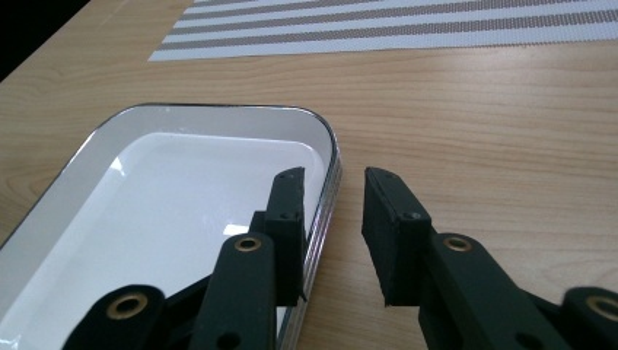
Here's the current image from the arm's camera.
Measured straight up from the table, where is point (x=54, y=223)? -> 2.4 centimeters
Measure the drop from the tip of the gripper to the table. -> 4.0 centimeters
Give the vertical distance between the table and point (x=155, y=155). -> 1.6 centimeters
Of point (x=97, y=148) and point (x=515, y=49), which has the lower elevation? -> point (x=515, y=49)
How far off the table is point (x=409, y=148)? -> 0.0 centimeters
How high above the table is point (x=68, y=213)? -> 2.2 centimeters
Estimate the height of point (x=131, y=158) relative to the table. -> 1.8 centimeters
